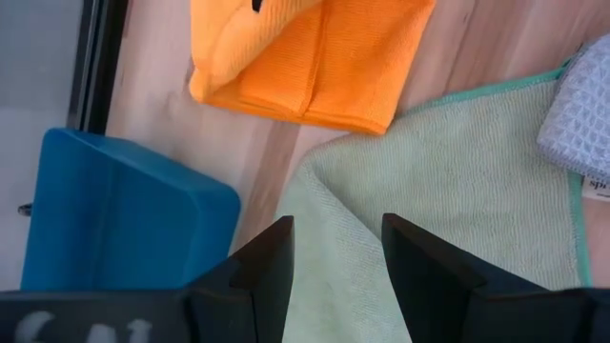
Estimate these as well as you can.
Which sits further from the lens, point (x=255, y=205) or point (x=373, y=274)?
=> Point (x=255, y=205)
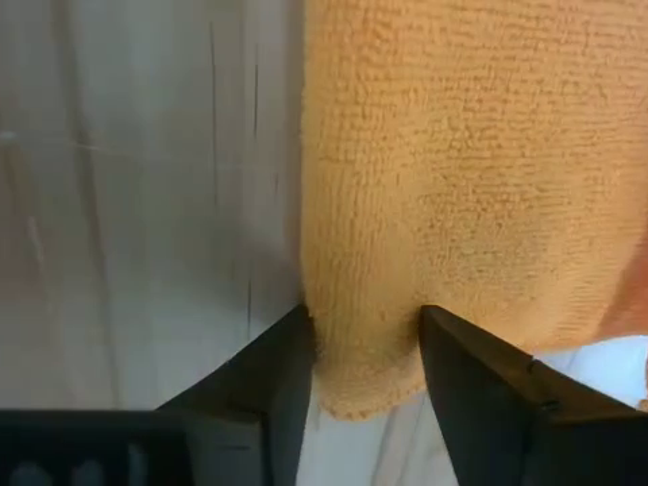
Which sits further from the lens, point (x=174, y=81) or point (x=552, y=157)?
=> Point (x=552, y=157)
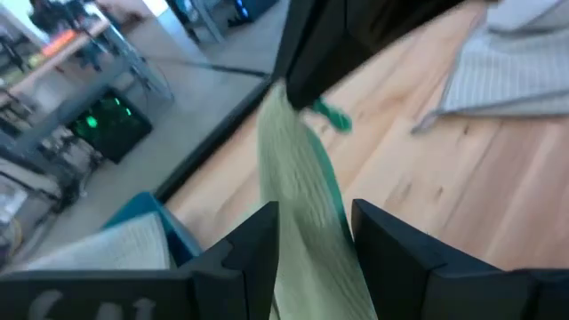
Which sits further from the lens, point (x=490, y=220) or point (x=399, y=134)?
=> Point (x=399, y=134)
